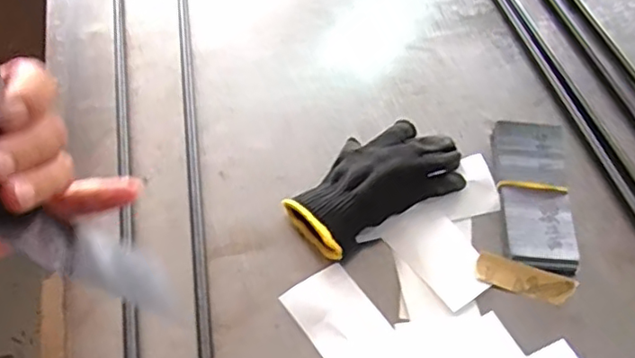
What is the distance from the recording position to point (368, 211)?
581 mm

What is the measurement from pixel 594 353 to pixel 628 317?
1.98 inches

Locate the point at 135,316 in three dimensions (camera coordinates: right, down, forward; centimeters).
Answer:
(-16.3, 12.3, 53.0)

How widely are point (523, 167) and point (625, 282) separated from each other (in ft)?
0.479

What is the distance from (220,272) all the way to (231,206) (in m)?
0.078

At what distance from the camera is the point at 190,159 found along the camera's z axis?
639 millimetres

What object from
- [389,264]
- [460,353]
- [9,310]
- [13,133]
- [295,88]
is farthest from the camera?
[9,310]

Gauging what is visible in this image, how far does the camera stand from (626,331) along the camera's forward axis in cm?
53.4

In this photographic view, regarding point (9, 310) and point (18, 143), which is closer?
point (18, 143)

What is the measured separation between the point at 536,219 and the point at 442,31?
0.945 ft

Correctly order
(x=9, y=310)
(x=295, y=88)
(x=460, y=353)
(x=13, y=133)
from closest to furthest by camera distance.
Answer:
1. (x=13, y=133)
2. (x=460, y=353)
3. (x=295, y=88)
4. (x=9, y=310)

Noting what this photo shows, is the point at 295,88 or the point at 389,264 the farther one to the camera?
the point at 295,88

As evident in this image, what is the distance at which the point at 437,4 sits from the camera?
0.786 metres

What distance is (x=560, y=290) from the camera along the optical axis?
55.6 cm

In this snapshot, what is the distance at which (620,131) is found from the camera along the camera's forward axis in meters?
0.667

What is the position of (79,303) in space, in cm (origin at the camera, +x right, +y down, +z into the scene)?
(-22.0, 11.5, 55.0)

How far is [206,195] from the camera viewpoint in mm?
618

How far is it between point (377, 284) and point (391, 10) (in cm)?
38.3

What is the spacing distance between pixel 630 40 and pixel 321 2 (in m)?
0.395

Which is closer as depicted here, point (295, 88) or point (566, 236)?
point (566, 236)

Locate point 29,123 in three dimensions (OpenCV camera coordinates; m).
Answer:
(-0.125, -0.024, 0.257)

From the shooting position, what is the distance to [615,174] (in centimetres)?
62.6

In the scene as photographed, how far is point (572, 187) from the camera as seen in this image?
2.016ft
